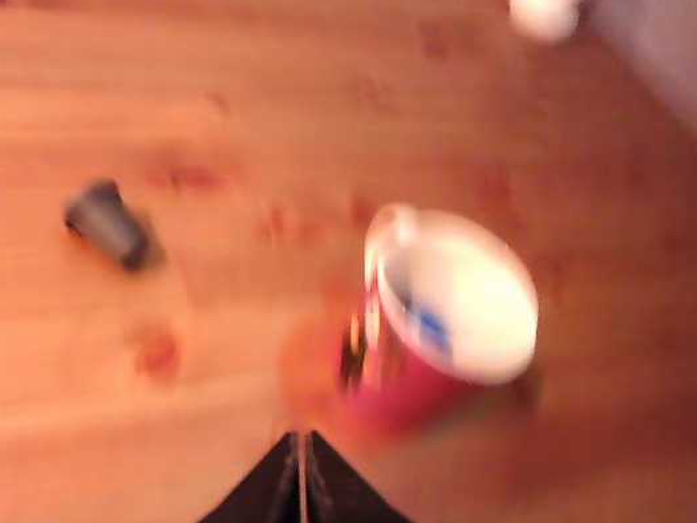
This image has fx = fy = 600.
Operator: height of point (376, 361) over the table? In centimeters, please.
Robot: Its height is 4.4 cm.
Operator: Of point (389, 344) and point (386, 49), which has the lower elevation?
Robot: It's point (386, 49).
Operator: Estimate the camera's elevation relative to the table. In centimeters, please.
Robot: It's 27.5 cm up.
